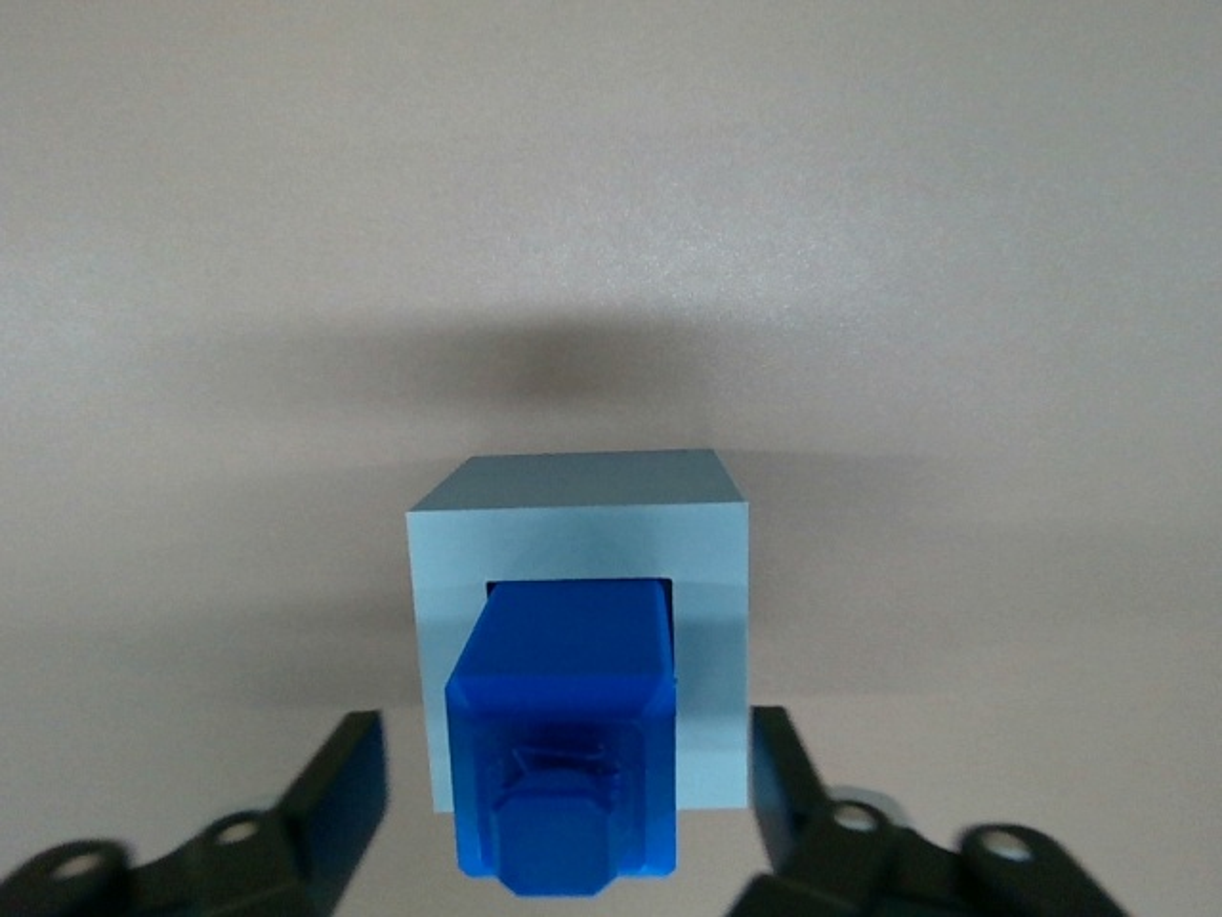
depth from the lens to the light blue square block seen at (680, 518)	0.19 m.
